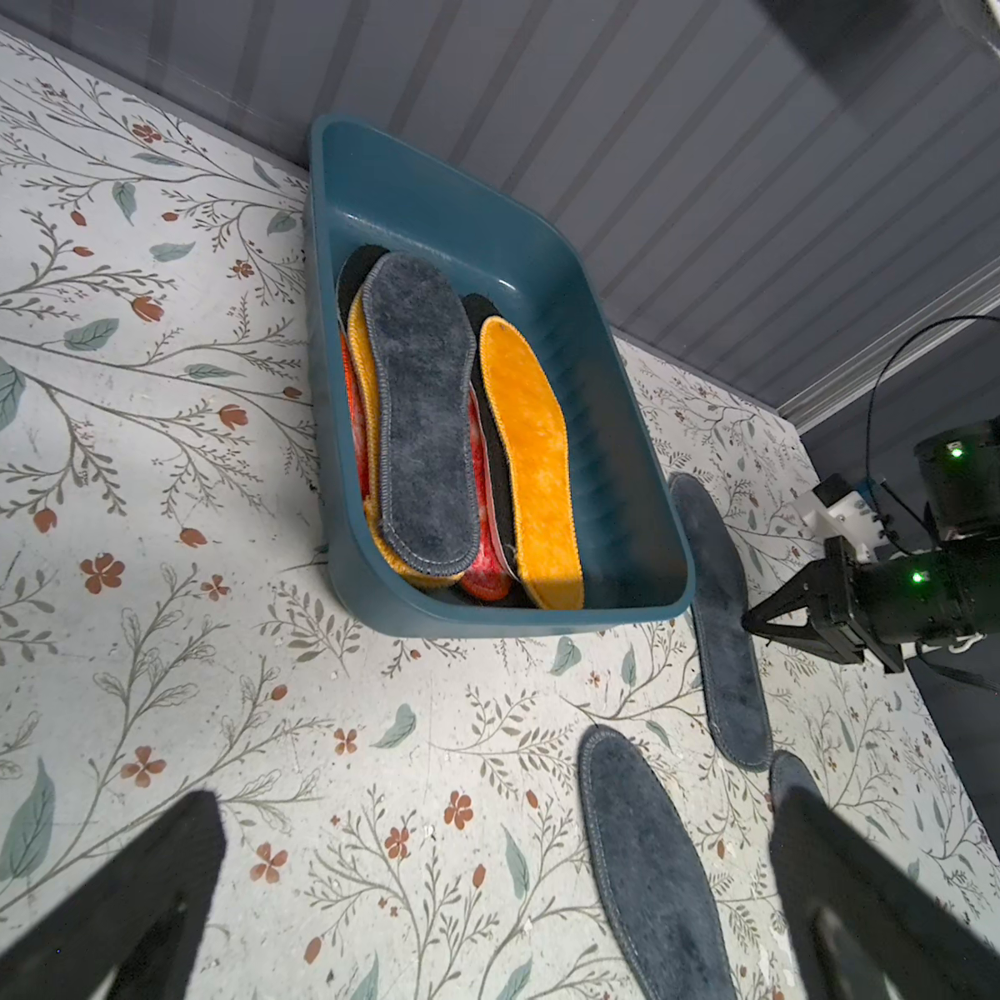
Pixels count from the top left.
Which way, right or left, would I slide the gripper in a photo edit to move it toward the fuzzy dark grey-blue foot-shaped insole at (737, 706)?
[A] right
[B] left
A

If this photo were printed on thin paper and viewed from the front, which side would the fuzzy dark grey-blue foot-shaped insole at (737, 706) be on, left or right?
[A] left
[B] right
B

